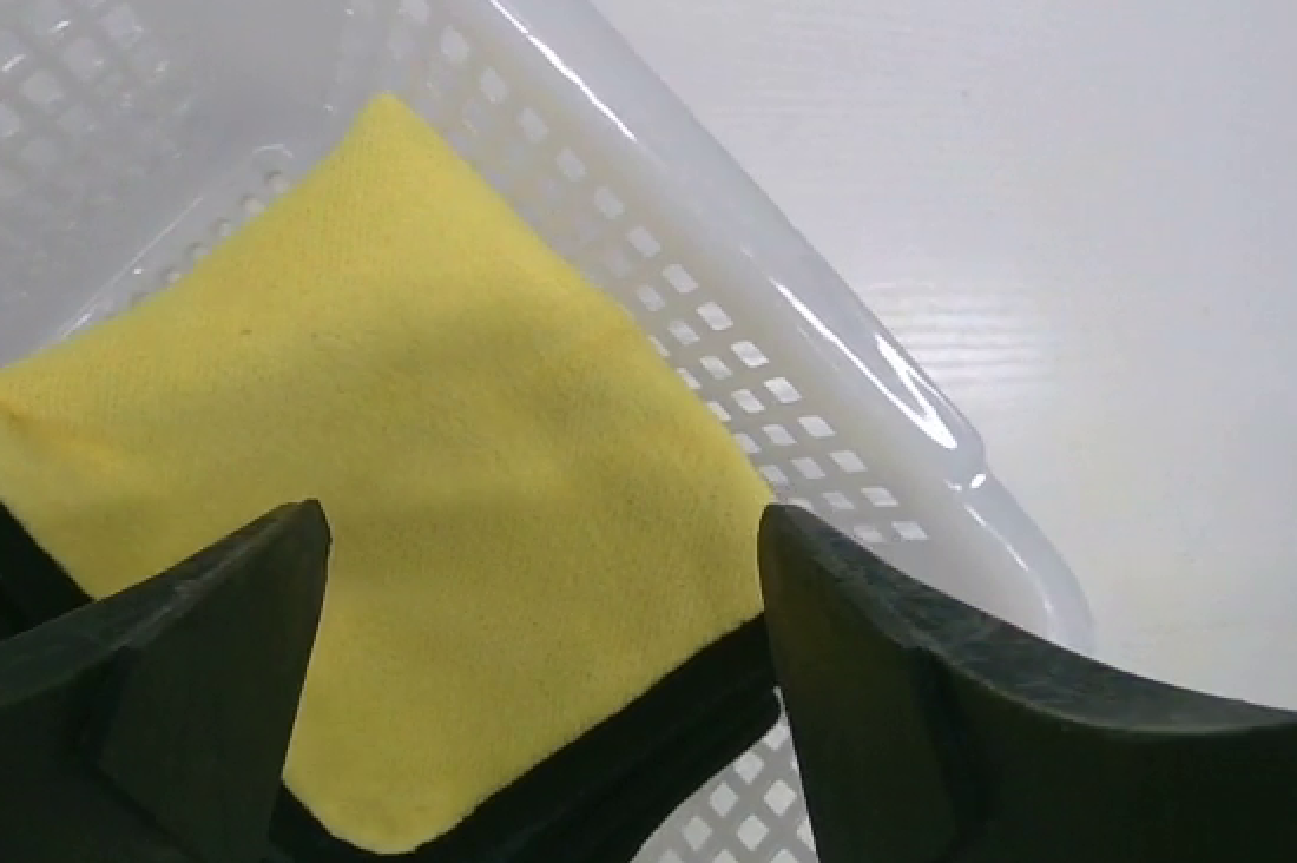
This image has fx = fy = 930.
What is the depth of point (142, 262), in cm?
24.4
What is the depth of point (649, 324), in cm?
20.1
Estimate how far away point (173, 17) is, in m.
0.192
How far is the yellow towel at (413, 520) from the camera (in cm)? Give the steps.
Physical span ≈ 12.6 cm
Opposite edges: (170, 288), (614, 711)
Span in pixels = √((614 - 170)² + (711 - 288)²) = 613 px
Distance from the camera = focal length · physical span / span in pixels = 930 · 12.6 / 613 = 19.1 cm
